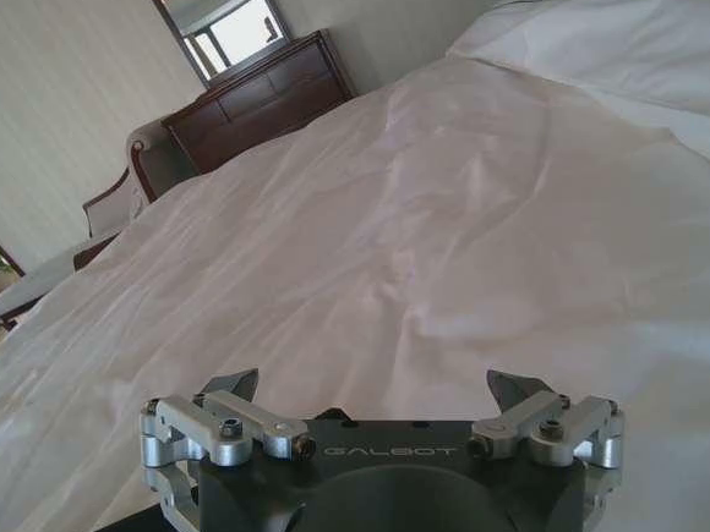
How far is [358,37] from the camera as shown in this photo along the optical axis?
10.498ft

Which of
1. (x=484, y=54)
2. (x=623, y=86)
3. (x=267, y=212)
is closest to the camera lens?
(x=623, y=86)

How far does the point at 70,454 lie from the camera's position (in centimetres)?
43.2

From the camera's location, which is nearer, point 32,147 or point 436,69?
point 436,69

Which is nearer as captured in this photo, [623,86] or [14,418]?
[623,86]

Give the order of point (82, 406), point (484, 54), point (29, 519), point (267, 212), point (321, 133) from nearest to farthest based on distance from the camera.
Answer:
point (29, 519), point (82, 406), point (267, 212), point (484, 54), point (321, 133)

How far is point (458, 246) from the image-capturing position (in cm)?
40.4

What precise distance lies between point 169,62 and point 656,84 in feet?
11.529

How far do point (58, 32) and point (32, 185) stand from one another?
3.900ft

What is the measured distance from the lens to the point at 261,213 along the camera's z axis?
820mm

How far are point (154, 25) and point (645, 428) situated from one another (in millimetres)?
3726

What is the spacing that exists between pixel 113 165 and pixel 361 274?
374.2 cm

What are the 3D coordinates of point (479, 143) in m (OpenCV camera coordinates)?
(0.155, -0.153, 0.602)

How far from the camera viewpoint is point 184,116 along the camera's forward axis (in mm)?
3014

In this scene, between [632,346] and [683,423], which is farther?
[632,346]

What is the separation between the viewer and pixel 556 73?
24.82 inches

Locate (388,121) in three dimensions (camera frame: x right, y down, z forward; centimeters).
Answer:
(6.5, -28.1, 93.4)

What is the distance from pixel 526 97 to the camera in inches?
28.78

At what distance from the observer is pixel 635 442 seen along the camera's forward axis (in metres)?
0.208

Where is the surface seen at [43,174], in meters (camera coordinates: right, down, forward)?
(-2.412, -0.712, 3.667)

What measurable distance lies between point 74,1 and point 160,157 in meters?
1.222

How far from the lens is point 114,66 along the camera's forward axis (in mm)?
3315

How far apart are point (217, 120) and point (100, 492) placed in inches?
115.92
